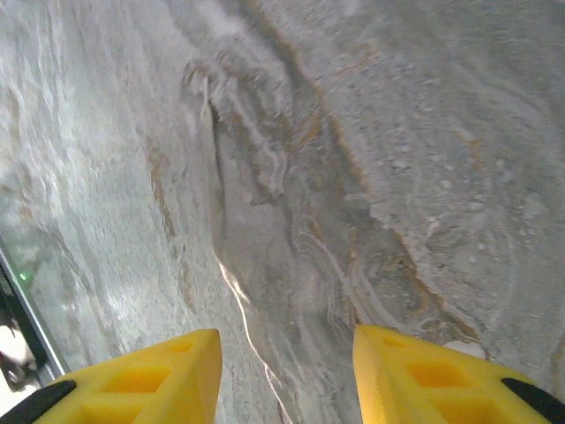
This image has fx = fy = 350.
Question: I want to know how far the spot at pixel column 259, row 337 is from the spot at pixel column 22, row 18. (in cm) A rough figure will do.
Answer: Roughly 34 cm.

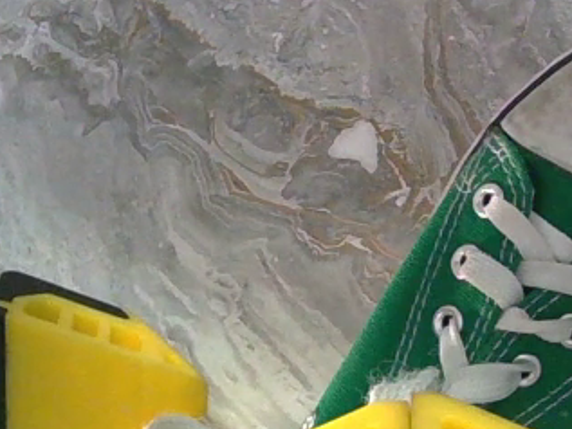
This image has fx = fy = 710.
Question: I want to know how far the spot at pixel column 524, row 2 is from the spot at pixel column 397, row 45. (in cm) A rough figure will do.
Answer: Roughly 5 cm.

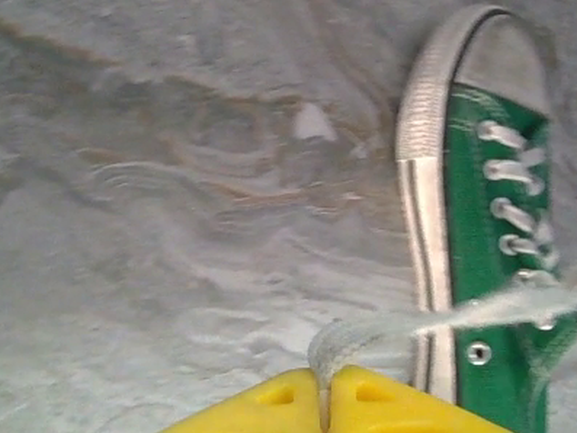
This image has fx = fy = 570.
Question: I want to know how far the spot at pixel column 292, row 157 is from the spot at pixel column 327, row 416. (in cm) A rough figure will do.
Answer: Roughly 18 cm.

